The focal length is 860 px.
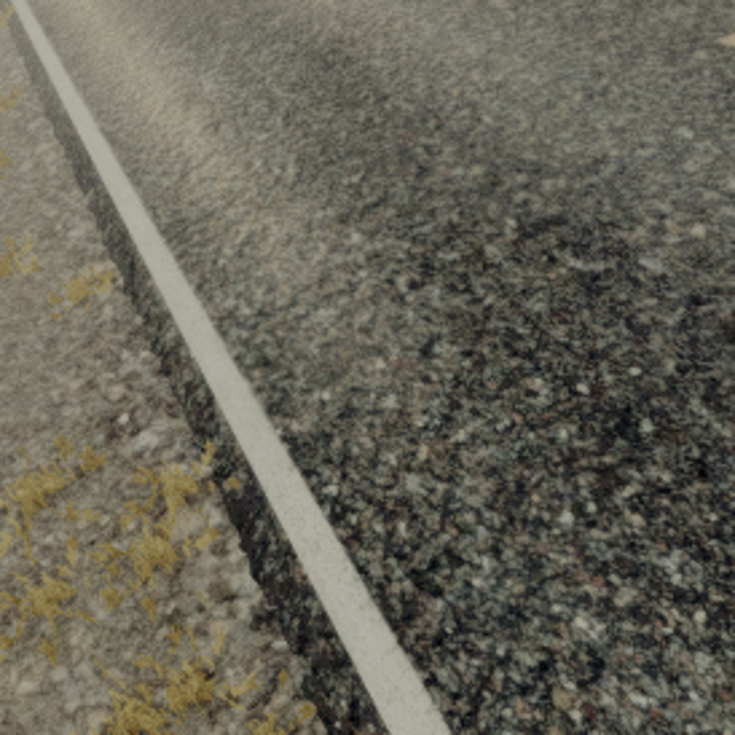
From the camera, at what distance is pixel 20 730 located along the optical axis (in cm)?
322

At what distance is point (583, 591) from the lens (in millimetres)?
3088

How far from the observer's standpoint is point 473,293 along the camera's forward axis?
14.0ft

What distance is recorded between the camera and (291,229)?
5.01 m

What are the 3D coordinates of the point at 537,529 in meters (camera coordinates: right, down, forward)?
(0.57, 0.56, 3.28)

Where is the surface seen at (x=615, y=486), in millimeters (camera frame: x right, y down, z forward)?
(850, 410, 3346)

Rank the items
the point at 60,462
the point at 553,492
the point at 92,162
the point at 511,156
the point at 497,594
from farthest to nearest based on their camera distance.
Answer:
the point at 92,162 → the point at 511,156 → the point at 60,462 → the point at 553,492 → the point at 497,594

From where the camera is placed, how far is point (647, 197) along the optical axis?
4.48m

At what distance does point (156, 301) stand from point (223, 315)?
0.54 m

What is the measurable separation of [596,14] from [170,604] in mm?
4855

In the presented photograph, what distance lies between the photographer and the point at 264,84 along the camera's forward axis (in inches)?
258

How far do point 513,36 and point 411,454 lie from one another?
12.3ft

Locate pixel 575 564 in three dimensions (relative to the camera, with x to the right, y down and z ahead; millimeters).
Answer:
(668, 652, 3160)

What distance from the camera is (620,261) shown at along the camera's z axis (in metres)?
4.19

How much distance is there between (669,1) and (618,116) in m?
1.49

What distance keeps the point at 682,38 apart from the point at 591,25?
65 cm

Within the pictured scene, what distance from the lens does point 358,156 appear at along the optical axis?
5417mm

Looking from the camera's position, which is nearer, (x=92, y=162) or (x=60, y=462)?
(x=60, y=462)

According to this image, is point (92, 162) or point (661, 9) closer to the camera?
point (661, 9)

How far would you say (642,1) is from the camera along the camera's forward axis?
6.07 metres

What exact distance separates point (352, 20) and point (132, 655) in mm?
5496

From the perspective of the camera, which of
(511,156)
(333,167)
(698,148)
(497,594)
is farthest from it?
(333,167)
